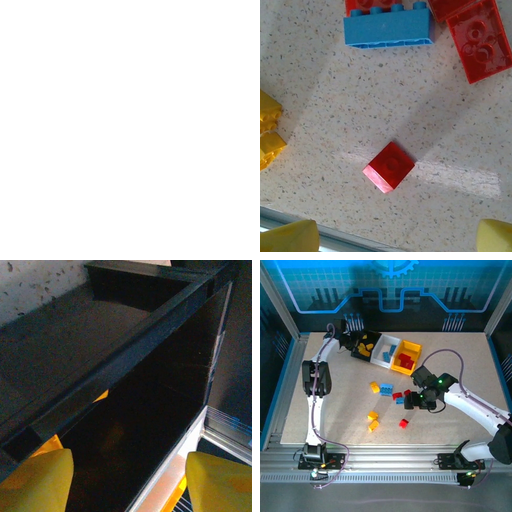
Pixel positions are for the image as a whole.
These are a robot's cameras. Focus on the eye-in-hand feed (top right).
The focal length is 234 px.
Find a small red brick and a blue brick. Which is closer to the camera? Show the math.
Small red brick: pixel (388, 167), depth ≈ 20.7 cm
Blue brick: pixel (388, 27), depth ≈ 16.2 cm
Depths: 16.2 < 20.7
Answer: blue brick
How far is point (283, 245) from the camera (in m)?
0.069
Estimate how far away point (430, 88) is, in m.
0.197
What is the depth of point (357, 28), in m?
0.168
